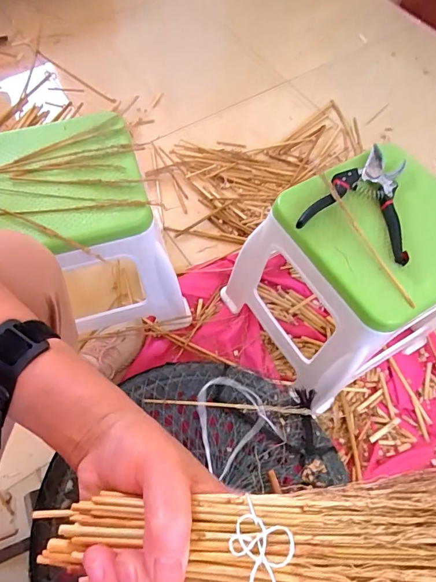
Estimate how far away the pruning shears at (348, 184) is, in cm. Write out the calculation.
Edge pixels: (403, 160), (403, 266)
Real size across the view ≈ 14.6 cm
Size in the image = 266 - 160 = 106 px
Focal length ≈ 390 px
Depth = focal length · real size / size in the image = 390 · 14.6 / 106 = 53.7 cm
